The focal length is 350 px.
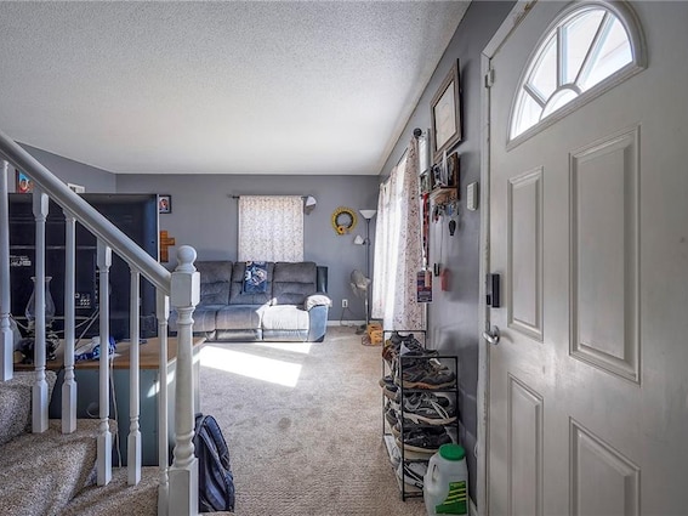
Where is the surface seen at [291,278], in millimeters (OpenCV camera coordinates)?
(-802, 320, 5512)

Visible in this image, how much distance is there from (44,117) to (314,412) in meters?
3.63

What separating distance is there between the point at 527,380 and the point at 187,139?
4.12m

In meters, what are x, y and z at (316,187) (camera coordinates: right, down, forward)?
(-0.46, -1.19, 5.99)

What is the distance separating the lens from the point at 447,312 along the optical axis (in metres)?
2.11

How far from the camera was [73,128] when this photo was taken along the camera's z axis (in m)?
3.68

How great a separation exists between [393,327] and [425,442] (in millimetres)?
1623

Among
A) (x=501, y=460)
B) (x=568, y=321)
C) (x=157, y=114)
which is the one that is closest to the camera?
(x=568, y=321)

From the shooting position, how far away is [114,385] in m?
1.59

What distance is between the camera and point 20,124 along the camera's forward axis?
3.55 meters

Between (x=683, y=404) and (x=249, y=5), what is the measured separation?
2.20 meters

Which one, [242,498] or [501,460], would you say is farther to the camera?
[242,498]

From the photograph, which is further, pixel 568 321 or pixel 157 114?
pixel 157 114

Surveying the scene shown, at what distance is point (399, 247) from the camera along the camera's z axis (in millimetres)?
3282

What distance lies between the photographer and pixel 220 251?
6.02 meters

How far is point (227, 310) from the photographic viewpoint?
4874mm

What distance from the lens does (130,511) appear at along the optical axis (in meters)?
1.17

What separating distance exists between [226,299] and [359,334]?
207cm

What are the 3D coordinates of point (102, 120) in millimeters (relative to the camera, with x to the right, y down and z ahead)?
(-2319, -1319, 3466)

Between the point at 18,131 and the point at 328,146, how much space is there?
3.25 meters

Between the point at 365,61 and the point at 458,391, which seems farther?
the point at 365,61

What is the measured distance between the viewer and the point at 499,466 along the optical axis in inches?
53.6

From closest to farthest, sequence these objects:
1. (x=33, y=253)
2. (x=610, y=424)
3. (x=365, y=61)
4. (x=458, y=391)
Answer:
(x=610, y=424) < (x=33, y=253) < (x=458, y=391) < (x=365, y=61)
